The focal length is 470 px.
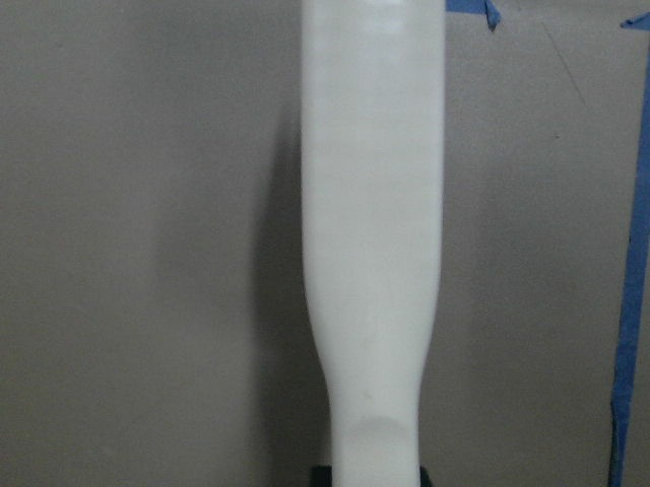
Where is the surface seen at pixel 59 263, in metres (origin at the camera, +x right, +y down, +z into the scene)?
(-0.144, 0.011, 0.252)

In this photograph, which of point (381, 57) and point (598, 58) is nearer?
point (381, 57)

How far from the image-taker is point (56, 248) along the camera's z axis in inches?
9.95

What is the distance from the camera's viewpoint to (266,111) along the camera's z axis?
0.248m

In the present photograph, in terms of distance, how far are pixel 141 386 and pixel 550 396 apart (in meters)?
0.210

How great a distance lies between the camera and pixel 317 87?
12.9 centimetres

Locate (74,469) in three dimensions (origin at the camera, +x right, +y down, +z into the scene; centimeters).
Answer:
(-13.3, 12.1, 24.8)

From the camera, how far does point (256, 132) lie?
9.78 inches

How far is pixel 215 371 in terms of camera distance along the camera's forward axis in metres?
0.246

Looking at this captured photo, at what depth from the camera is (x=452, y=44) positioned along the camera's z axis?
24.4 centimetres

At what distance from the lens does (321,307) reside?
0.130 meters

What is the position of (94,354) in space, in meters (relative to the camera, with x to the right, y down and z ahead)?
(-0.123, 0.060, 0.250)

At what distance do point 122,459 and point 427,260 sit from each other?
0.210 m

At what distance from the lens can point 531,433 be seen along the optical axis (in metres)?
0.235

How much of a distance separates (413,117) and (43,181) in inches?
8.59

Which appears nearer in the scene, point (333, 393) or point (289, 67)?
point (333, 393)

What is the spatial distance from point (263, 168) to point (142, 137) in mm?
68

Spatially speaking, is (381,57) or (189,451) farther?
(189,451)

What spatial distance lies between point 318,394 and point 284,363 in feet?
0.076

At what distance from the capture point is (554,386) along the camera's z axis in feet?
0.771

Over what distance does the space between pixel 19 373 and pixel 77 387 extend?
3.3 centimetres
